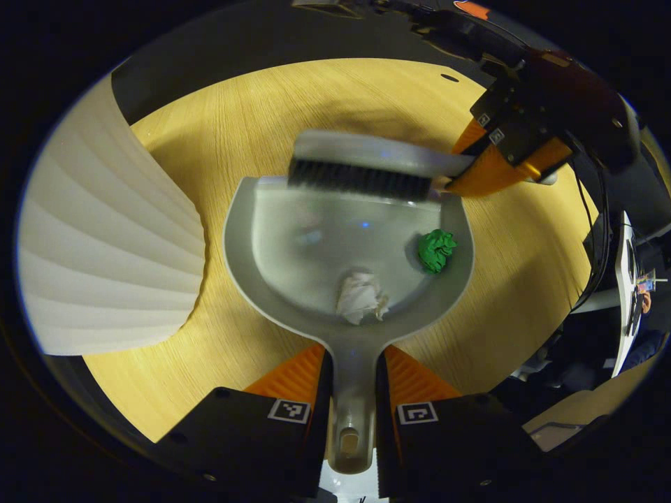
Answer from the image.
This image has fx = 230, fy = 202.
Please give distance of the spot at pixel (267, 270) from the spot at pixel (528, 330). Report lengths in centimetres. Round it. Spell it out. Thirty centimetres.
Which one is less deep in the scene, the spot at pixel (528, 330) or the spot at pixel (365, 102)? The spot at pixel (528, 330).
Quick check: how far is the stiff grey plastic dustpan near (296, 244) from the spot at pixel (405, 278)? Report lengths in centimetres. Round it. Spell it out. Nine centimetres.
